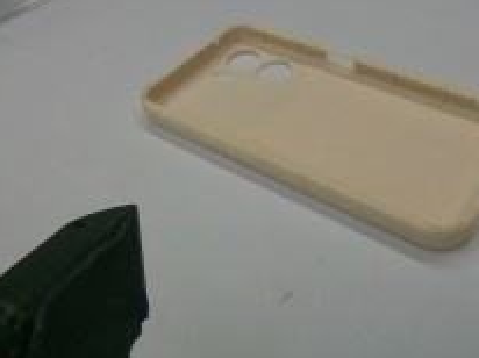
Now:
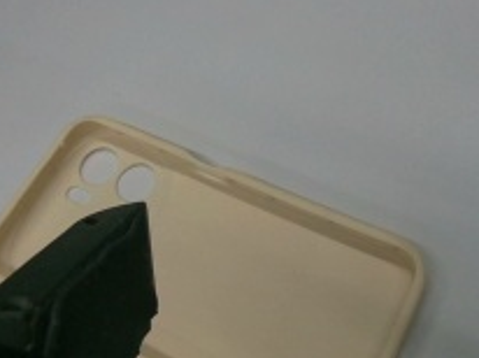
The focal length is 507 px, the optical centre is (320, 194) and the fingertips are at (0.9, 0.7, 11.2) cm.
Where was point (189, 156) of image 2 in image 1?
[323, 54]
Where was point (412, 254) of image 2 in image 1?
out of view
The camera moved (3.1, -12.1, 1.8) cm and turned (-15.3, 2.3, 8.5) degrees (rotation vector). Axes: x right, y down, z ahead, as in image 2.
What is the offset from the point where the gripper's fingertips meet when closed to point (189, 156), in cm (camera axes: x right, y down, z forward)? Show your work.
In image 1: (323, 54)
Lens distortion: small
With the camera's turn undone = (323, 54) rotated by (15.3, -2.3, -8.5) degrees = (268, -104)
Disparity in y = -104 − 156 = -260 px
Pixels from centre = -104 − 194 = -298 px
Depth = (focal length × move down − pixels from centre × move ahead) / disparity = (507 × (-12.1) − (-298) × 1.8) / (-260) = (-6134.7 − (-536.4)) / (-260) = -5598.3 / (-260) = 21.5 cm
Right of the camera = (x − centre x) × depth / focal length = (189 − 320) × 21.5 / 507 = -5.6 cm
Down from the camera = (y − centre y) × depth / focal length = (156 − 194) × 21.5 / 507 = -1.6 cm
Offset = (right, down, depth) − fingertips = (-5.6, -1.6, 21.5) − (0.9, 0.7, 11.2) = (-6.5, -2.3, 10.3) cm
Between the fingers? no
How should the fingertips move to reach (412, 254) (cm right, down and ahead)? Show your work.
In image 1: out of view, so can't triangulate
Depth by eye ≈ 18.1 cm
Right of the camera = (x − centre x) × depth / focal length = (412 − 320) × 18.1 / 507 = 3.3 cm
Down from the camera = (y − centre y) × depth / focal length = (254 − 194) × 18.1 / 507 = 2.1 cm
Offset = (right, down, depth) − fingertips = (3.3, 2.1, 18.1) − (0.9, 0.7, 11.2) = (2.4, 1.4, 6.9) cm
Between the fingers? no
